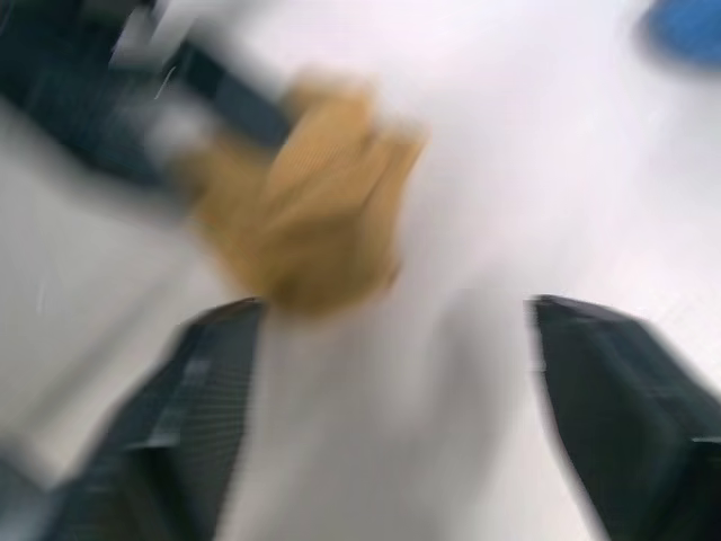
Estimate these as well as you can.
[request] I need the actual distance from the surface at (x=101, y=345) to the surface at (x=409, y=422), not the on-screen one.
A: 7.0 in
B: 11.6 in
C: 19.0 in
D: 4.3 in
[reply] D
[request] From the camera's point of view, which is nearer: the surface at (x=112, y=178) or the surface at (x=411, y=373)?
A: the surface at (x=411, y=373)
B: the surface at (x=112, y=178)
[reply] B
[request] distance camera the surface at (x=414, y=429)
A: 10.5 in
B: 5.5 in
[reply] B
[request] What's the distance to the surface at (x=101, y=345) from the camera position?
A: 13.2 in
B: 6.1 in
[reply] B
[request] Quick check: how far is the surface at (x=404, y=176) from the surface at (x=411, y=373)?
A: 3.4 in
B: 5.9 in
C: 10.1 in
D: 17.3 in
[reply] A
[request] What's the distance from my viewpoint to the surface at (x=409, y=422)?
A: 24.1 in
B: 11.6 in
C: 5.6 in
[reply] C
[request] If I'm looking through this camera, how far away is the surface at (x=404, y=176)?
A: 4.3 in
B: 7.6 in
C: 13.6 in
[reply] B
